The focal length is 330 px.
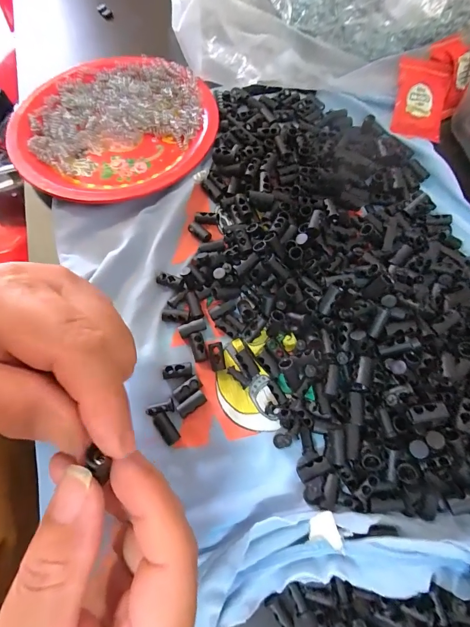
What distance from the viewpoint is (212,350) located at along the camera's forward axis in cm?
20.9

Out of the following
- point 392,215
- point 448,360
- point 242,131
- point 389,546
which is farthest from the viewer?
point 242,131

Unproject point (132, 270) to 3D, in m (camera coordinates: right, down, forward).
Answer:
(-0.072, -0.030, 0.229)

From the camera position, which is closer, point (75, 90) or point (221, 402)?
point (221, 402)

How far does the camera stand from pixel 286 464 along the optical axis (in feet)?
0.626

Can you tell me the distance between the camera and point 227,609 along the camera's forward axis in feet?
0.523

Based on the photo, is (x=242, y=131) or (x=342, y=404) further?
(x=242, y=131)

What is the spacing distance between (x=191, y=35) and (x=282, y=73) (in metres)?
0.083

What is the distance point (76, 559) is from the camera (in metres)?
0.104

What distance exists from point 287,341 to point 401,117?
22.1cm

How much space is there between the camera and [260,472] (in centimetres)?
18.9

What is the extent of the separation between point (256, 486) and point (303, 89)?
12.48 inches

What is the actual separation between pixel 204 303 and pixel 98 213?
4.28 inches

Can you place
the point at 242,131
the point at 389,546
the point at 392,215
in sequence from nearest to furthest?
the point at 389,546
the point at 392,215
the point at 242,131

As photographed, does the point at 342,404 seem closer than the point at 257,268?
Yes

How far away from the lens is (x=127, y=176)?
265mm

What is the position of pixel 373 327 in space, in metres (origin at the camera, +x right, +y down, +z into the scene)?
(0.082, 0.008, 0.196)

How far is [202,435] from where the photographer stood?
0.196 metres

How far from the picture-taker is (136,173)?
0.870 ft

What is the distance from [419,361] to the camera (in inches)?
7.44

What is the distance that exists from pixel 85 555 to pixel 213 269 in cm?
16.3

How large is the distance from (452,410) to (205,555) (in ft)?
0.506

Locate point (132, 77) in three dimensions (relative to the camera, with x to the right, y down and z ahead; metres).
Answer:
(-0.093, -0.213, 0.298)
